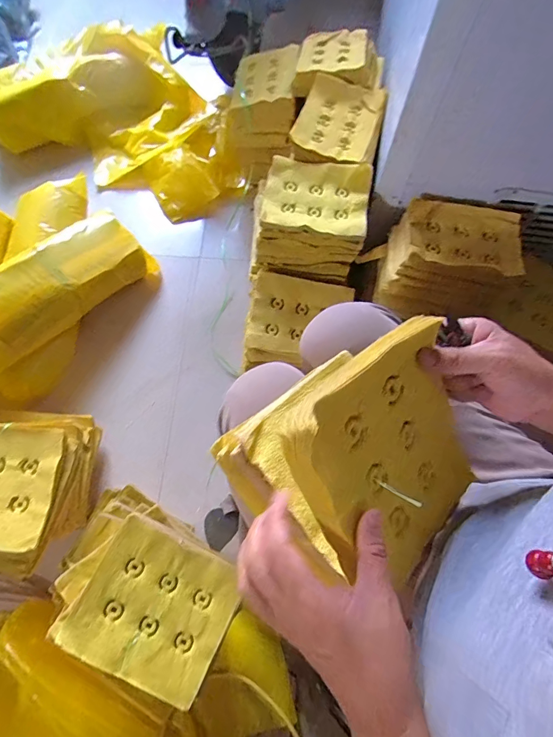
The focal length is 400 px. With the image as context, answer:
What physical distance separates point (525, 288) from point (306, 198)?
1.480 feet

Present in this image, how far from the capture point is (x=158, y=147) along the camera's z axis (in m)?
1.118

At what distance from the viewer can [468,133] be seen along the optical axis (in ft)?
2.057

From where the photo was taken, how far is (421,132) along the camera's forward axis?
652 mm

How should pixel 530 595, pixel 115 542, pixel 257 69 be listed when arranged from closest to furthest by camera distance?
pixel 530 595 < pixel 115 542 < pixel 257 69

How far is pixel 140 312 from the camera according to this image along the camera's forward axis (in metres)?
0.975

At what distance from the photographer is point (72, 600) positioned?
1.748ft

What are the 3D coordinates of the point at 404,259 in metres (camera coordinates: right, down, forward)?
(0.217, -0.187, 0.689)

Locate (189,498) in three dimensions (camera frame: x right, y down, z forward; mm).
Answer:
(-184, 271, 828)

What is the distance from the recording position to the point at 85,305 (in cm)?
86.6

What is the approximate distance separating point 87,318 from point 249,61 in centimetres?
73.6

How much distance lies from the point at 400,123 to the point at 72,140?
1010mm

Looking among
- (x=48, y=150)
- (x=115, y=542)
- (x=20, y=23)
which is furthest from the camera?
(x=20, y=23)

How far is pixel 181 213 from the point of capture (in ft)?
3.609

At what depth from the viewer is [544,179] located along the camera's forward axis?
0.702 meters

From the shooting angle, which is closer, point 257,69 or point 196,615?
point 196,615

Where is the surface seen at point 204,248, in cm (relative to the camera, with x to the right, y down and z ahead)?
(-19.5, -32.4, 106.0)

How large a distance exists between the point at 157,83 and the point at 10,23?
2.530ft

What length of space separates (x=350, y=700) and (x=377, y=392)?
0.205 meters

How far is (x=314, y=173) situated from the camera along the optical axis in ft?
2.624

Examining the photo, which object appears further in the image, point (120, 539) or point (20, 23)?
point (20, 23)

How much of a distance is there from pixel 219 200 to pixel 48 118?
0.582 metres

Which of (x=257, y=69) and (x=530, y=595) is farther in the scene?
(x=257, y=69)
